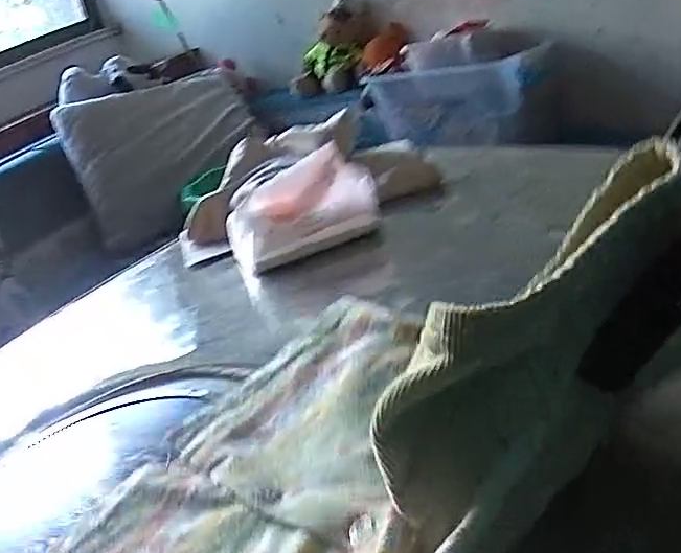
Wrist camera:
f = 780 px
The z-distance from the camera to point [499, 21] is 205 cm.
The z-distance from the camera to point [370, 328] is 48 cm.
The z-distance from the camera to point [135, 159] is 220 cm.
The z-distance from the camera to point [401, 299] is 56 cm.
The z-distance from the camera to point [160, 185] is 220 cm.
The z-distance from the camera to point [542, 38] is 198 cm.
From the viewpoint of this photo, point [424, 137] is 202 cm away.
